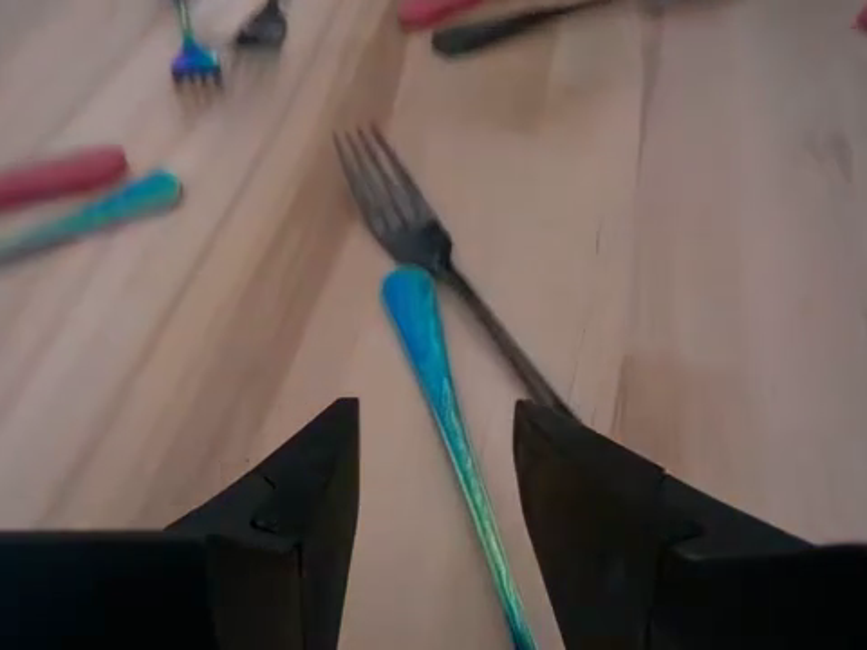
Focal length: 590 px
Find the gripper displacement, left-right and up-down in the camera view, that aligns it with the dark grey fork at (421, 244).
Answer:
0.1 cm left, 0.9 cm up
Are you pointing at the blue-handled utensil at (438, 407) closely enough that the miss is under 1.6 cm?
Answer:
No
Depth estimate for the dark grey fork at (421, 244), please.
Answer:
Roughly 22.7 cm
Can you tell how far the blue-handled utensil at (438, 407) is from the camera?
Answer:
Roughly 19.1 cm
